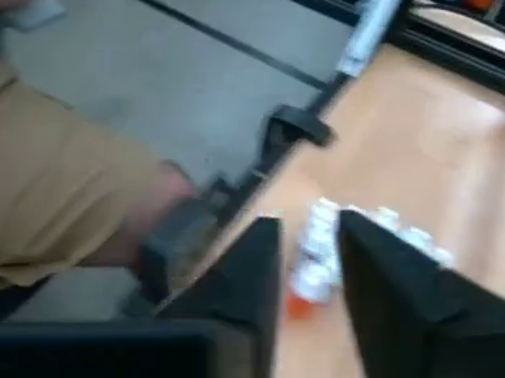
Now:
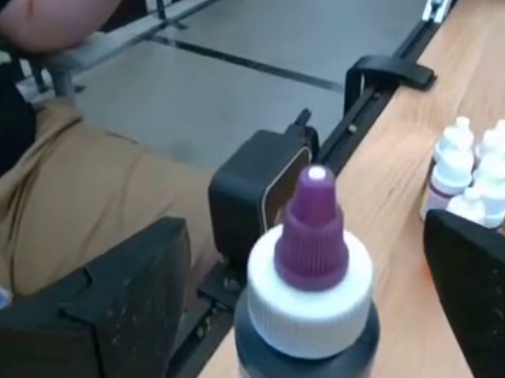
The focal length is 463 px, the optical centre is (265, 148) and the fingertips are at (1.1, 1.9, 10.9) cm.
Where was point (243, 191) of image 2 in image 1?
[161, 249]
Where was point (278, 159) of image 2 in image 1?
[188, 228]
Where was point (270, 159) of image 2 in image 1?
[182, 228]
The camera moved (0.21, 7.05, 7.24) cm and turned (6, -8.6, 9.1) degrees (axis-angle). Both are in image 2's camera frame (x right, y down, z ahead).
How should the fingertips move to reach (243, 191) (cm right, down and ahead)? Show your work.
In image 1: (161, 249)
Lens distortion: small
Without the rotation = (161, 249) rotated by (-6, 8.6, -9.1) degrees = (251, 309)
Disparity in y = 309 - 191 = 118 px
Pixels from centre = 309 - 148 = 161 px
Depth = (focal length * move down - pixels from centre * move ahead) / disparity = (463 * 7.05 - 161 * 7.24) / 118 = (3264.15 - 1165.64) / 118 = 2098.51 / 118 = 17.8 cm
Right of the camera = (x - centre x) * depth / focal length = (243 - 265) * 17.8 / 463 = -0.8 cm
Down from the camera = (y - centre y) * depth / focal length = (191 - 148) * 17.8 / 463 = 1.7 cm
Offset = (right, down, depth) - fingertips = (-0.8, 1.7, 17.8) - (1.1, 1.9, 10.9) = (-1.9, -0.2, 6.9) cm
Between the fingers? no
